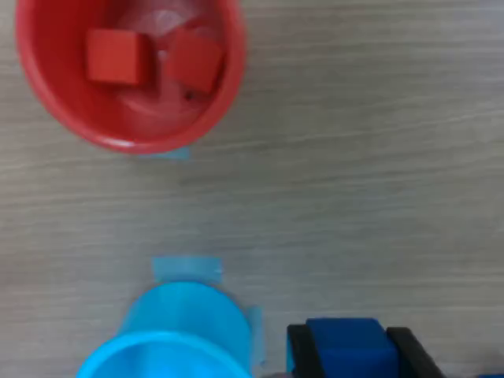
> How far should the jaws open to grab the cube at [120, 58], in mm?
Roughly 36 millimetres.
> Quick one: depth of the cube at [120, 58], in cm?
Close to 24.2 centimetres.
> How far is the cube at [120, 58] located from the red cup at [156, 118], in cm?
~4.2 centimetres
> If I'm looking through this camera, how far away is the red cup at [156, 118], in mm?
Roughly 274 millimetres.
